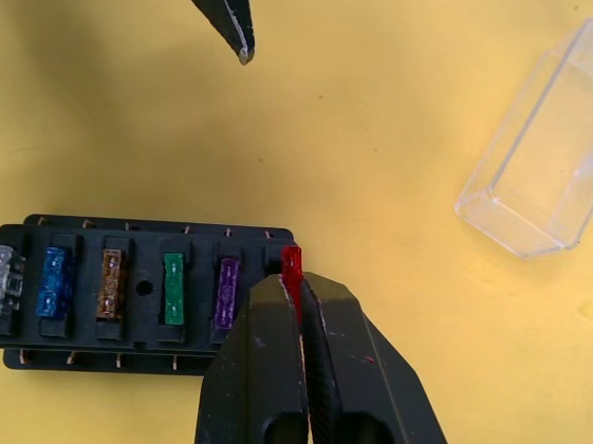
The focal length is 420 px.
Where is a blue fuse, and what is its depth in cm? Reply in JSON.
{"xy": [56, 293], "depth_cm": 11.7}
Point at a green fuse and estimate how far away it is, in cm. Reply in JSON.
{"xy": [173, 259], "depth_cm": 12.4}
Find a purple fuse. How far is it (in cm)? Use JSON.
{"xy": [225, 303], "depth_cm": 12.3}
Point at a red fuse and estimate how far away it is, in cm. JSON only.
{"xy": [293, 275], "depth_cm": 10.0}
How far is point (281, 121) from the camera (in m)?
0.166
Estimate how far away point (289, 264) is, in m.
0.105
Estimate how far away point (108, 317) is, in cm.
11.7
